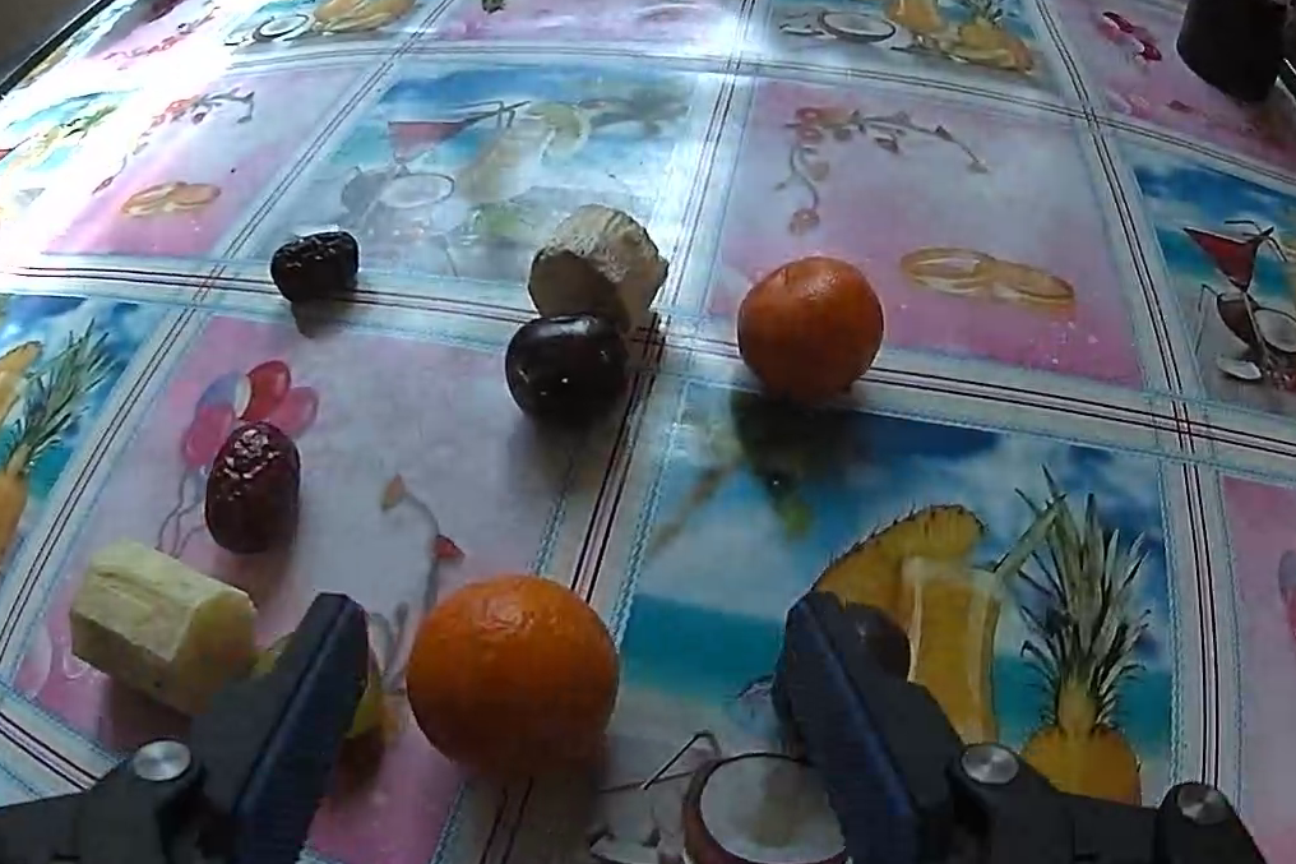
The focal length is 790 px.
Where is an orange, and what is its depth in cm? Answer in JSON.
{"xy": [513, 661], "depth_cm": 12.1}
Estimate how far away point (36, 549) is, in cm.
18.2
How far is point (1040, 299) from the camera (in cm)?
19.3
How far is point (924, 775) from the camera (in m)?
0.073
